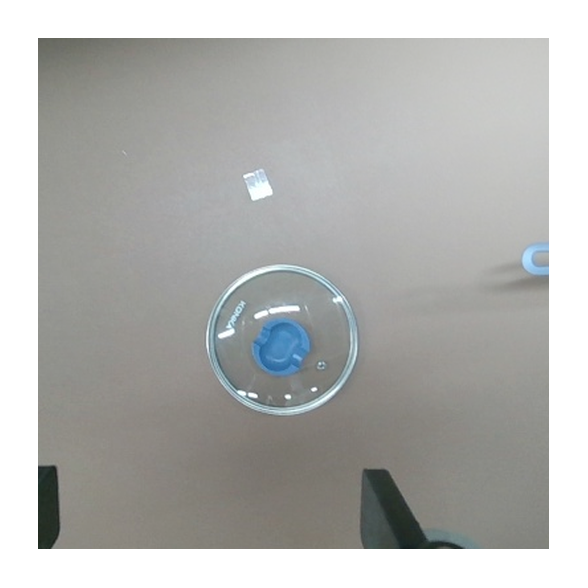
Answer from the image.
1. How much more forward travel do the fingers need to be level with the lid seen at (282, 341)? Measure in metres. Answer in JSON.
{"value_m": 0.389}
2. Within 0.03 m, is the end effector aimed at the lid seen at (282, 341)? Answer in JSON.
{"value": false}
